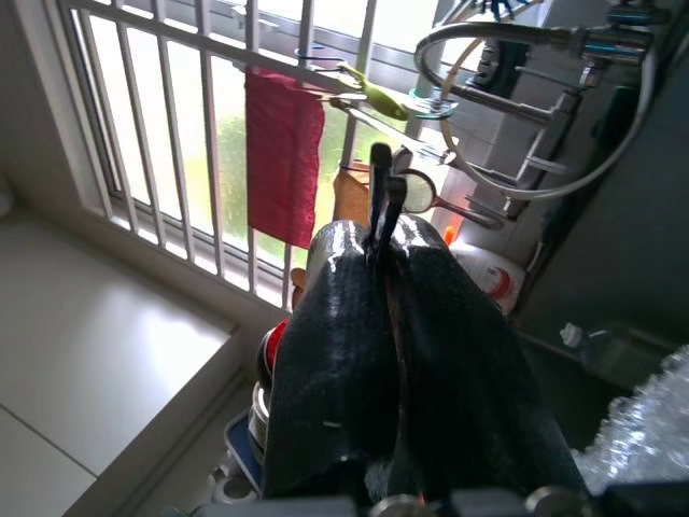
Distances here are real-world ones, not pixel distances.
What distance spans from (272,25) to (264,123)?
0.664 ft

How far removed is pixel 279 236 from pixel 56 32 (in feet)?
3.031

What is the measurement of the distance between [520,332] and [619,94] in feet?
1.204

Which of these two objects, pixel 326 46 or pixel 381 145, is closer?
pixel 381 145

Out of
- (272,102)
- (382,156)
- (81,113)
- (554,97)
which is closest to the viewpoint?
(382,156)

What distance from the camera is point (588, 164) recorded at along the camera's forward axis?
0.507m

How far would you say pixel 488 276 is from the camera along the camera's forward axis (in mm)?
679

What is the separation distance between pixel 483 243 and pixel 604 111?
281 mm

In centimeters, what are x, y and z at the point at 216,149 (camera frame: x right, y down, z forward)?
(-34.5, -28.2, 120.6)

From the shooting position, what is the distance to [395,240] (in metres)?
0.075

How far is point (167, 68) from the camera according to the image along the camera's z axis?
44.90 inches

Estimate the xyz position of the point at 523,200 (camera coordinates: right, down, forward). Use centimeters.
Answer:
(24.7, -6.7, 58.2)

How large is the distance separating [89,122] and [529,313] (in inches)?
58.88

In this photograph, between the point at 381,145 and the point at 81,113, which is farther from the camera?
the point at 81,113

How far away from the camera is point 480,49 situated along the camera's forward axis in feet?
1.863

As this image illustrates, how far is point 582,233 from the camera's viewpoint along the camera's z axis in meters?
0.553

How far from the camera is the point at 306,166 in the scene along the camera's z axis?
0.968m

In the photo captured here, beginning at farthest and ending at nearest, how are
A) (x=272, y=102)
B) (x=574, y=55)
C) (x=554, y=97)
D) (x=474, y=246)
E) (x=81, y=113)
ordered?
(x=81, y=113), (x=272, y=102), (x=474, y=246), (x=554, y=97), (x=574, y=55)

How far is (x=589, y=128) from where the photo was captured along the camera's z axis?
499 mm

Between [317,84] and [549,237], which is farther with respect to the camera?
[317,84]

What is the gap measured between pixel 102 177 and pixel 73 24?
517 mm

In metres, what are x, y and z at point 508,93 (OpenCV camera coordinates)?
(0.215, -0.201, 0.551)

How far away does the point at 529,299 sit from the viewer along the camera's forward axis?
647 millimetres
